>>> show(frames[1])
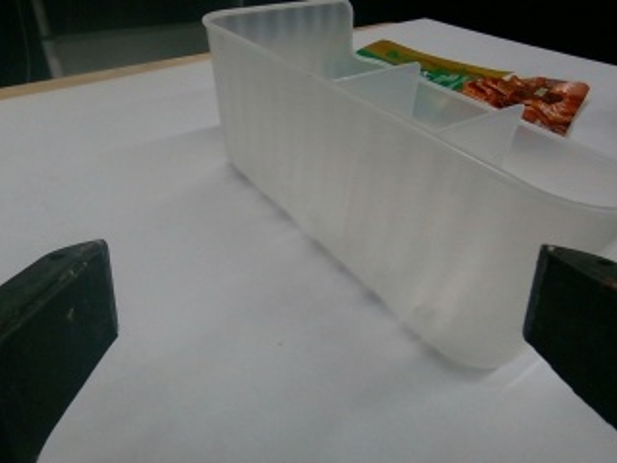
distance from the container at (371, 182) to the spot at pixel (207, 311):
3.8 inches
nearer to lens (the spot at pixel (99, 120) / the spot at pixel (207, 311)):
the spot at pixel (207, 311)
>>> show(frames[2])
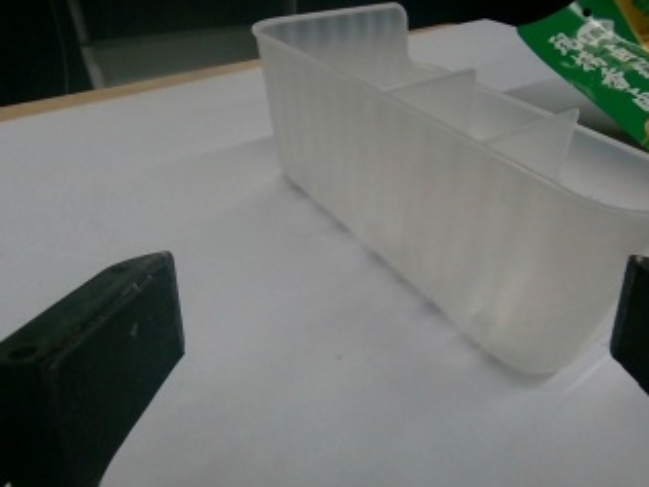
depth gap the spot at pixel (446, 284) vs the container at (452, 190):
1.2 inches
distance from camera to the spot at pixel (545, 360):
6.8 inches
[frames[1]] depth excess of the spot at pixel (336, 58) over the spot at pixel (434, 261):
5.9 inches
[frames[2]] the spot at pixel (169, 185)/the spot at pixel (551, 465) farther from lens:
the spot at pixel (169, 185)
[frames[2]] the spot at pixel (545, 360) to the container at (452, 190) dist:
3.1 inches
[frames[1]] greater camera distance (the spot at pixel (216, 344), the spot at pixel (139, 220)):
the spot at pixel (139, 220)
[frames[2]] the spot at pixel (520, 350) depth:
6.9 inches
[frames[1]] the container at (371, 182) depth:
6.9 inches
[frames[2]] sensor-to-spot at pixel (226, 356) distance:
7.8 inches
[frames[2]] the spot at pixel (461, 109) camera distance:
11.9 inches
